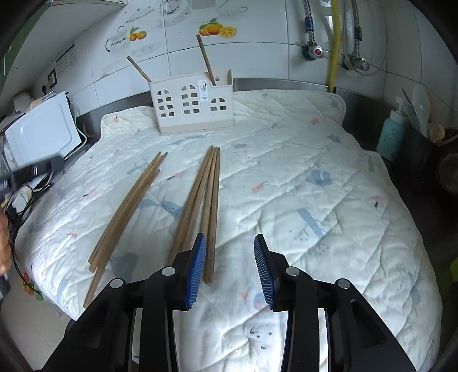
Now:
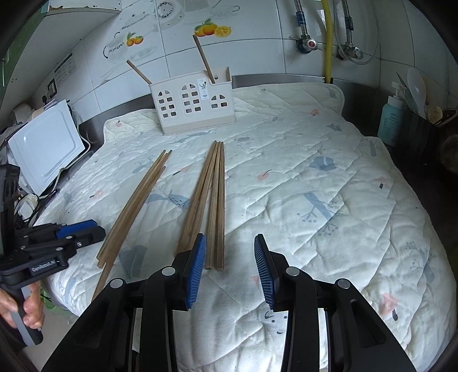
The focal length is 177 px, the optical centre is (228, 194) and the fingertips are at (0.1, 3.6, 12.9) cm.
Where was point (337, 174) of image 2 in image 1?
[332, 190]
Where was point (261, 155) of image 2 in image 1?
[257, 165]
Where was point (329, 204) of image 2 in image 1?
[322, 222]
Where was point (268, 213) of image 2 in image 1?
[260, 228]
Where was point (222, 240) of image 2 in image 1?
[213, 253]
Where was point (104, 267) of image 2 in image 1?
[96, 272]
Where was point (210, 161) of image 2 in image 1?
[206, 168]
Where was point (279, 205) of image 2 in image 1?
[272, 220]
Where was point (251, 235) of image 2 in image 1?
[241, 250]
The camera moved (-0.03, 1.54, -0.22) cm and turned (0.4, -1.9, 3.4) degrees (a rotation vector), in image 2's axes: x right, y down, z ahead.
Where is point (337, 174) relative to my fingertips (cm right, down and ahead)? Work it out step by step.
Match in image 1: (332, 190)
Lens distortion: too large to triangulate
Depth by eye ≈ 21.2 cm
Right of the camera ≈ 15.1 cm
Down from the camera ≈ -2.8 cm
Offset = (right, down, depth) − fingertips = (15.1, -2.8, 21.2) − (0.1, 3.6, 12.9) = (15.0, -6.4, 8.3) cm
Would the fingertips close on that exact spot? no
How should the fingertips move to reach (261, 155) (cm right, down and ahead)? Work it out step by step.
Match in image 1: (257, 165)
Lens distortion: small
Without the rotation = (257, 165) rotated by (-0.4, 1.9, -3.4) degrees = (261, 164)
Disparity in y = 164 − 155 = 9 px, too small to triangulate
Depth by eye ≈ 27.4 cm
Right of the camera ≈ 5.2 cm
Down from the camera ≈ -6.3 cm
Offset = (right, down, depth) − fingertips = (5.2, -6.3, 27.4) − (0.1, 3.6, 12.9) = (5.1, -9.9, 14.5) cm
Would the fingertips close on that exact spot? no
